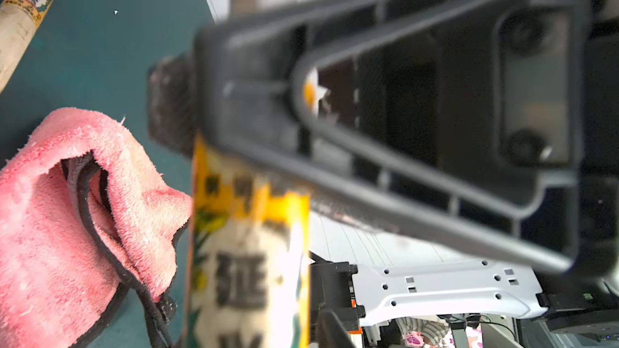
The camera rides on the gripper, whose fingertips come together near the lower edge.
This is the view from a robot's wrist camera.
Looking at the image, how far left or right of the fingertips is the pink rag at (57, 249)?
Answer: 125 millimeters to the left
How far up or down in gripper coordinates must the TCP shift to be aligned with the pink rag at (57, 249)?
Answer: 40 millimeters down
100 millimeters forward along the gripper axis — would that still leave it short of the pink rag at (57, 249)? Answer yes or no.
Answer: no
